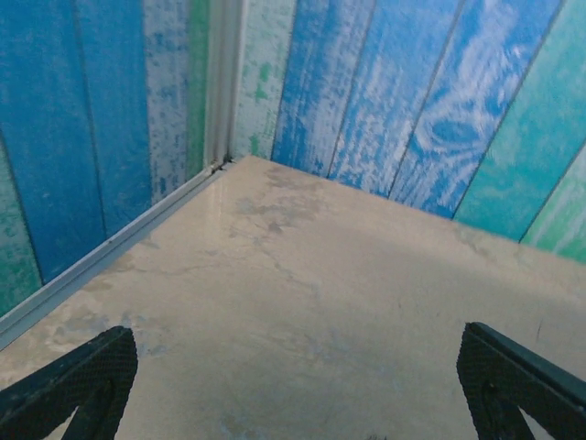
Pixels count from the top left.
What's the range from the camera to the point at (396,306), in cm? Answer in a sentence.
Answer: The depth of the point at (396,306) is 34.4 cm.
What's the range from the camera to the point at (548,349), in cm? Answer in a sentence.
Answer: The depth of the point at (548,349) is 33.2 cm.
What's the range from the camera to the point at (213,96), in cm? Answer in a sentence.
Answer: The depth of the point at (213,96) is 50.1 cm.
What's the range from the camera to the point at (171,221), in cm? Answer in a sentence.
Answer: The depth of the point at (171,221) is 39.0 cm.
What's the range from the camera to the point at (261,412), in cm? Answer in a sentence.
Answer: The depth of the point at (261,412) is 24.2 cm.
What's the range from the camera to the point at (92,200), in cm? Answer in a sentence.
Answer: The depth of the point at (92,200) is 36.1 cm.
